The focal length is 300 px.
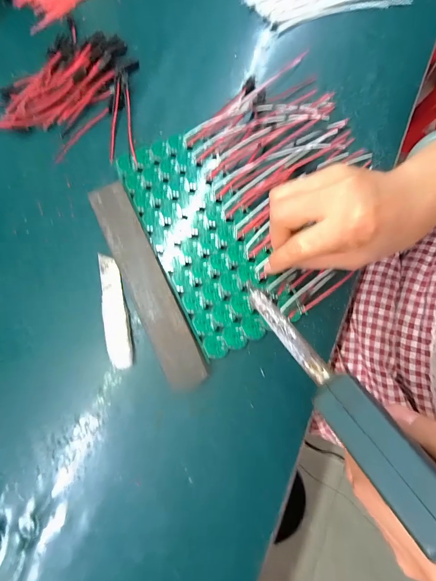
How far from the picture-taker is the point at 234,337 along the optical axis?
26.5 cm

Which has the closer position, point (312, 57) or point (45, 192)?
point (45, 192)

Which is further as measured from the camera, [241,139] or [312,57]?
[312,57]

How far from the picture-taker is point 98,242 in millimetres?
305

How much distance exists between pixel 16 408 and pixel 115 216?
18.6cm

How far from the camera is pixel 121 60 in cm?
33.1

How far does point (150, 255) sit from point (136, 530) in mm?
221

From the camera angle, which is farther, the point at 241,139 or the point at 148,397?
the point at 241,139

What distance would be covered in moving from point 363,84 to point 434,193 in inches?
7.14

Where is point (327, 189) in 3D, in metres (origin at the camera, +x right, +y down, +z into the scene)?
(0.076, -0.071, 0.212)

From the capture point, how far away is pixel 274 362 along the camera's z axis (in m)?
0.265

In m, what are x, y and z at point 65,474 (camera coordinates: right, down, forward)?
(-0.124, 0.149, 0.245)

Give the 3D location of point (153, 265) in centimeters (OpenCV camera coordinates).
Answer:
(-5.7, -2.2, 26.8)

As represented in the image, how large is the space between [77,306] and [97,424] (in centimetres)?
11.1

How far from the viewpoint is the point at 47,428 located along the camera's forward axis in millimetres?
255

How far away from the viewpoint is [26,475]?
0.248 metres

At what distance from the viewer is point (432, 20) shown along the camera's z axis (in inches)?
13.34

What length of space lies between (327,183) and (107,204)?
19.5cm

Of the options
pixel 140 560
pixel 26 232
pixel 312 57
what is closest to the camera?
pixel 140 560

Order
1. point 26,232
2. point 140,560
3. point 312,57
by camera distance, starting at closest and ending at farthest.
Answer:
point 140,560 → point 26,232 → point 312,57

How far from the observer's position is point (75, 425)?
25.6 cm

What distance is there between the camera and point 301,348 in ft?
0.629

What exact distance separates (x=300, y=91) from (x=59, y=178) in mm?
267
